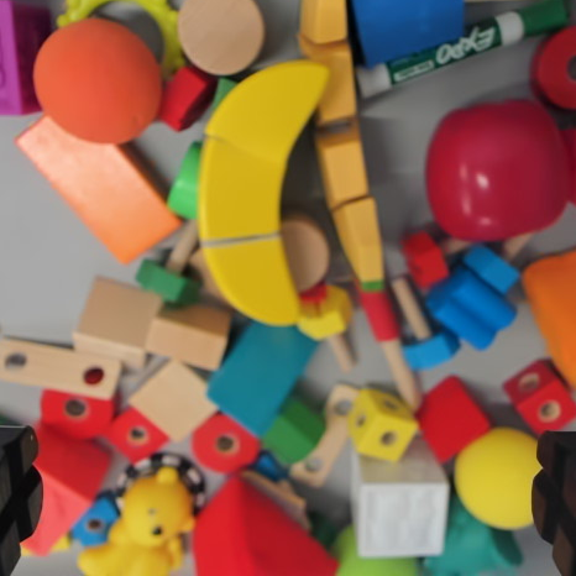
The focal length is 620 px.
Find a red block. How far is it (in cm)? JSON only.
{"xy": [258, 533], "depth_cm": 40.0}
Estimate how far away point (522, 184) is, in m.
0.317
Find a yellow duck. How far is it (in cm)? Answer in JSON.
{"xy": [152, 520], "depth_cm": 41.1}
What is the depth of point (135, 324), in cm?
39.1
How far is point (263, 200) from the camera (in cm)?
31.8
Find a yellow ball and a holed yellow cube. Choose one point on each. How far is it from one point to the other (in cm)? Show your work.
Yellow ball: pixel (498, 476), depth ≈ 38.9 cm
Holed yellow cube: pixel (383, 425), depth ≈ 40.0 cm
Offset across the image ≈ 7.5 cm
Depth offset = 40.0 - 38.9 = 1.1 cm
Total distance = √(offset across the image² + depth offset²) = √(7.5² + 1.1²) = 7.6 cm
